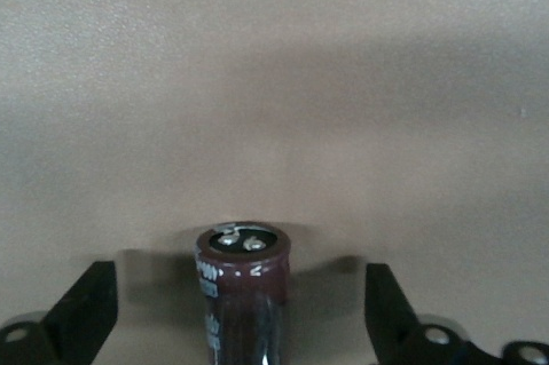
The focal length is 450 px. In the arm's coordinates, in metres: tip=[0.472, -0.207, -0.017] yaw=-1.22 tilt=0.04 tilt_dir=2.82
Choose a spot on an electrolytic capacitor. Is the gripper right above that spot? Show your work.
Electrolytic capacitor: at (243, 266)
Where the gripper would land: (240, 289)
Error right in the image ≈ 0.006 m
Error up in the image ≈ 0.027 m
Image right, in the arm's axes = (cos(yaw), sin(yaw)) = (cos(-1.22), sin(-1.22)) = (0.344, -0.939)
Image up, in the arm's axes = (-sin(yaw), cos(yaw)) = (0.939, 0.344)
Move = error right × image right + error up × image up = 0.006 × (0.344, -0.939) + 0.027 × (0.939, 0.344) = (0.027, 0.004) m
Goal = tip + move = (0.472, -0.207) + (0.027, 0.004) = (0.499, -0.203) m
Distance to move = √(0.027² + 0.004²) = 0.027 m
Lined up (within 0.02 m)? 0.027 ≥ 0.02, so no
